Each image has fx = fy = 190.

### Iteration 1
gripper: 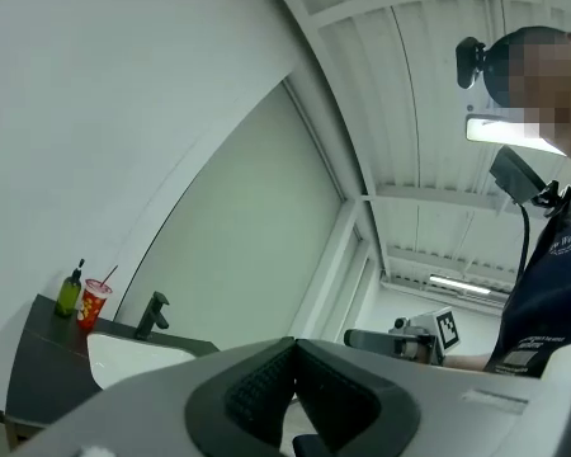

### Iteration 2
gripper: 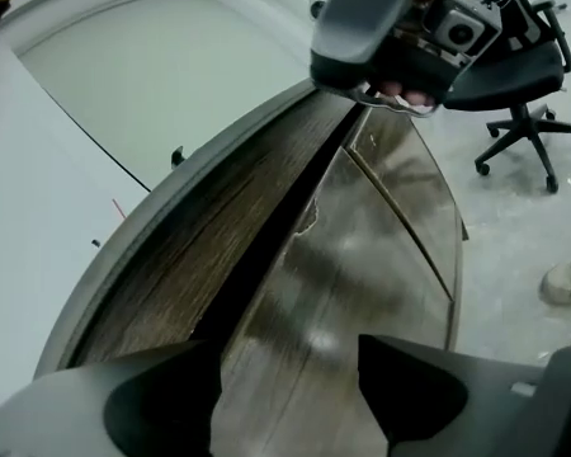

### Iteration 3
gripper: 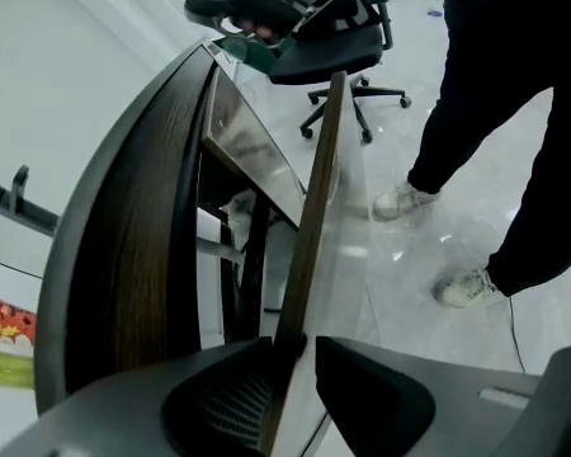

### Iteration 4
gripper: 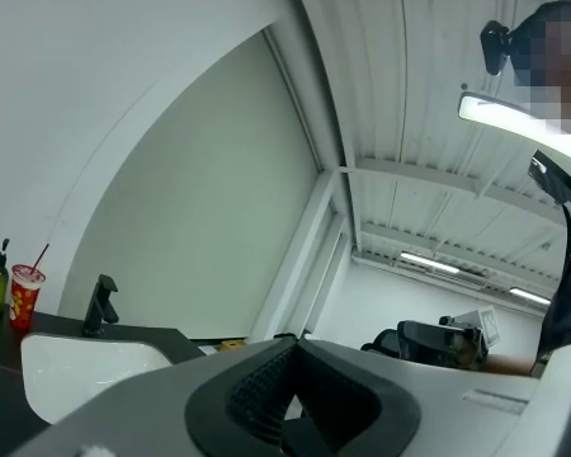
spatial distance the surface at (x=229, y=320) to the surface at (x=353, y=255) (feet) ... 12.2
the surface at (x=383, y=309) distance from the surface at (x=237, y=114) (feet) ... 15.0
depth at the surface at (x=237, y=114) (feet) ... 3.4
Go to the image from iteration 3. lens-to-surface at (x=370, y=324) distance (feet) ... 2.0
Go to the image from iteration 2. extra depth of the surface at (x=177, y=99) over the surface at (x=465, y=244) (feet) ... 0.5
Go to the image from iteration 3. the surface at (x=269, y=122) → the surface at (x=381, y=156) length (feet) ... 3.3
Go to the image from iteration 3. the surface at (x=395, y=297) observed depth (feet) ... 2.0
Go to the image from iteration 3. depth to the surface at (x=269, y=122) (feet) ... 4.8
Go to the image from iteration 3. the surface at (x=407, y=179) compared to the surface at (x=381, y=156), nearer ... surface at (x=407, y=179)
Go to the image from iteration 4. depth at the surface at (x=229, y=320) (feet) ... 4.4
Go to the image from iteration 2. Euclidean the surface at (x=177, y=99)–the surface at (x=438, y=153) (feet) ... 5.5
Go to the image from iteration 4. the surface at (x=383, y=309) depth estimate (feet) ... 12.6
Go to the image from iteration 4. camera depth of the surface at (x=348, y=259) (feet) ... 13.6
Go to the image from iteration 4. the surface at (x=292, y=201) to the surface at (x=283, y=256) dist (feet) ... 1.8
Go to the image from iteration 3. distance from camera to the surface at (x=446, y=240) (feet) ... 1.9
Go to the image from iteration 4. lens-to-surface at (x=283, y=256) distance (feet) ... 6.2
